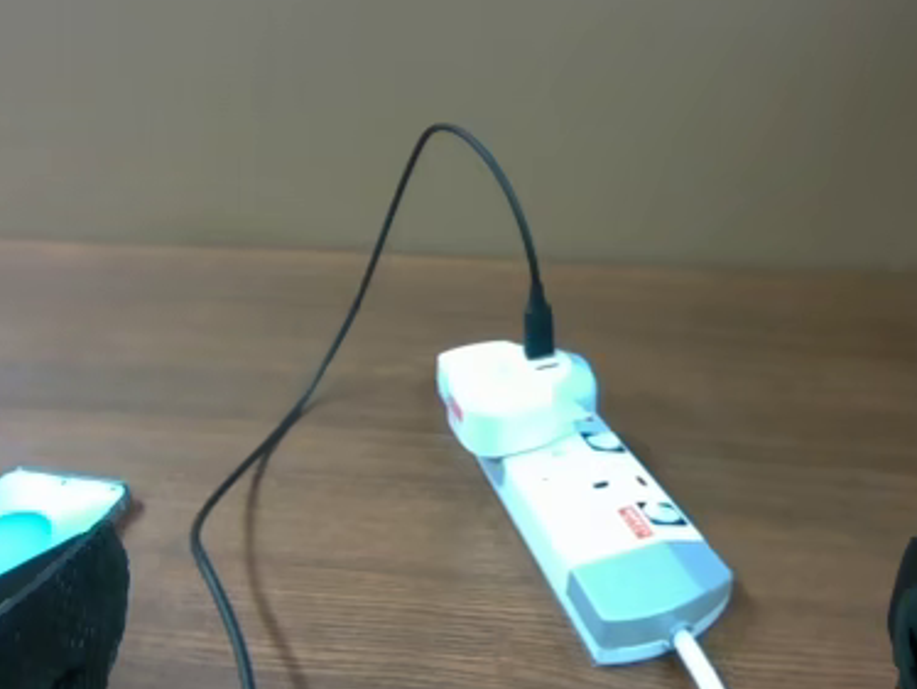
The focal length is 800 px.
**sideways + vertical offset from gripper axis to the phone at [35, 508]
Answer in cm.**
21.9cm to the left and 17.4cm down.

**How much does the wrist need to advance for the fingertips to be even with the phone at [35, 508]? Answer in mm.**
213mm.

